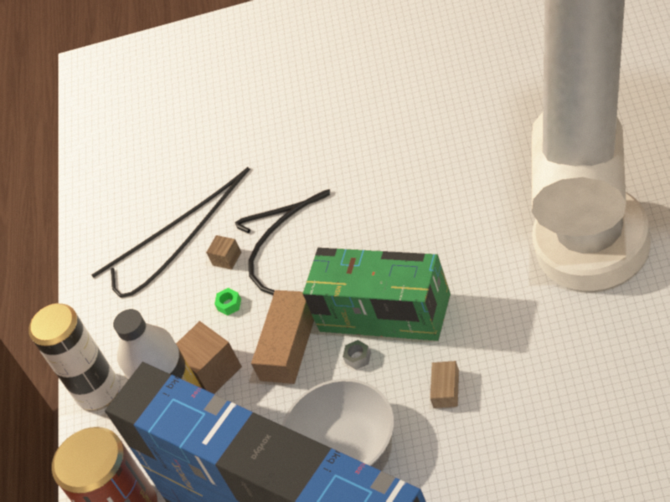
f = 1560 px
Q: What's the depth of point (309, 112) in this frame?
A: 1.90m
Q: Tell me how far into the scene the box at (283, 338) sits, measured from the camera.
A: 1.65m
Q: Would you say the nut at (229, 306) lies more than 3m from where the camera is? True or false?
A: false
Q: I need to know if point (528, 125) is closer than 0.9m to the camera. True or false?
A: false
